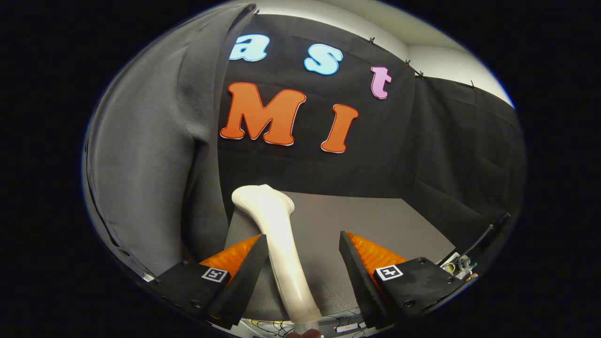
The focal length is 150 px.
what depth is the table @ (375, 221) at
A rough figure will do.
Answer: 0.33m
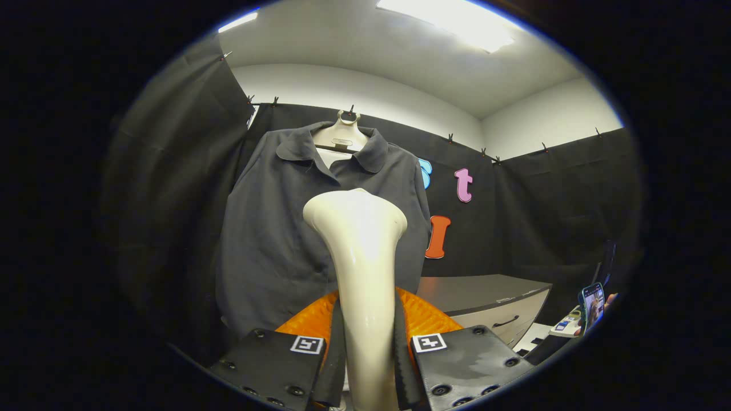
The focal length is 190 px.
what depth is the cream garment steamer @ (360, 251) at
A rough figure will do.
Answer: 0.12m
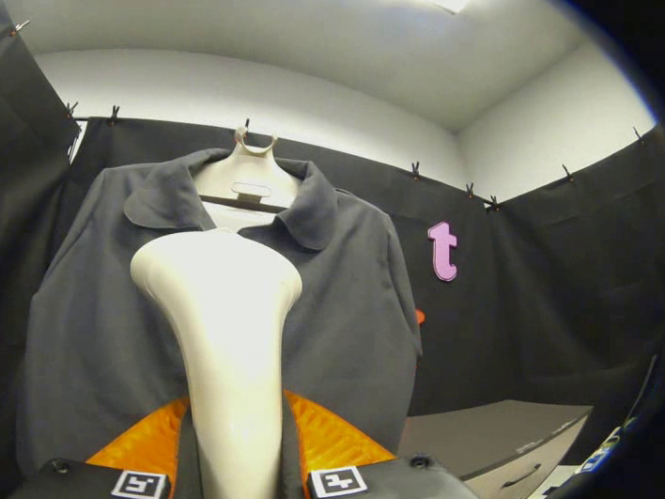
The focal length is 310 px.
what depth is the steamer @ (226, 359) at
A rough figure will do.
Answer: 0.11m
